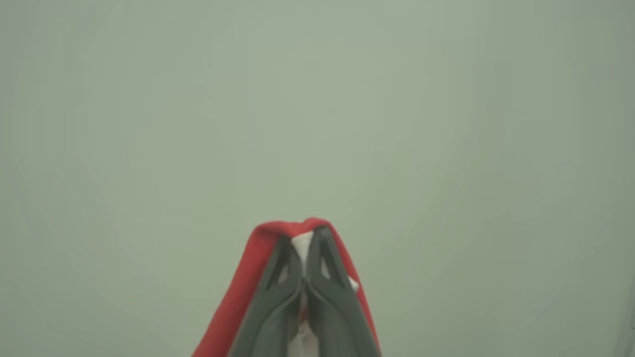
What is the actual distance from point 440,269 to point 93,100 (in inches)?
27.39

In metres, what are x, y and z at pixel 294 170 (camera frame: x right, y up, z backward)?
(-0.042, 0.014, -0.600)

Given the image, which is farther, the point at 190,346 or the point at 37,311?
the point at 190,346

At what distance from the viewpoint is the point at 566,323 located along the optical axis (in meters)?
0.72

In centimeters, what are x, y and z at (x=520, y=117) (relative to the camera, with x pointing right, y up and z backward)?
(36.5, 10.9, -64.5)

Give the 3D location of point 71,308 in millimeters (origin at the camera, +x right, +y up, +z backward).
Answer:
(-444, -235, -573)

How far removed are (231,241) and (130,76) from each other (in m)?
0.35

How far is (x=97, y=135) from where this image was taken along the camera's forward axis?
582 mm

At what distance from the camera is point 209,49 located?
2.078 ft

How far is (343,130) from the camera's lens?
1.981 ft

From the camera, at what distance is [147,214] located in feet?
2.02

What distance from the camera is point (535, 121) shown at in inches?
25.61

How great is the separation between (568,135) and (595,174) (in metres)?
0.10

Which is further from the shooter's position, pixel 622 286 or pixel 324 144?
pixel 622 286

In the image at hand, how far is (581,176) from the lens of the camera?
681 millimetres

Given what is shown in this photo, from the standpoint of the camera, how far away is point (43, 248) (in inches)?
21.80

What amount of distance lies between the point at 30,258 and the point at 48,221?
71 mm

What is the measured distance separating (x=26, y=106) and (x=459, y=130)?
2.417 ft

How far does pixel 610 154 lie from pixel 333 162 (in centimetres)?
55.1

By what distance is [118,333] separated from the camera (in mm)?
603

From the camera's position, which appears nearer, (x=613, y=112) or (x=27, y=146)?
(x=27, y=146)
